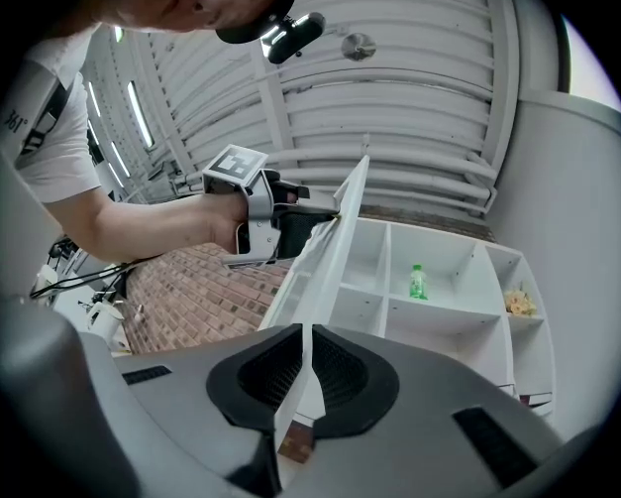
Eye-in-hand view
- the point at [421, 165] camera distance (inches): 33.5
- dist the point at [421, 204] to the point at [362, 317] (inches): 41.9
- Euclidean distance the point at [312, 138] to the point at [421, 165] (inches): 39.1
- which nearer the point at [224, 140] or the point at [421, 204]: point at [421, 204]
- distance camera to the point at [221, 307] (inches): 28.8
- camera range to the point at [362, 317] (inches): 19.2
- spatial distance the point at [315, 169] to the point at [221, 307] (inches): 45.8
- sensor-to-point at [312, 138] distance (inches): 49.5
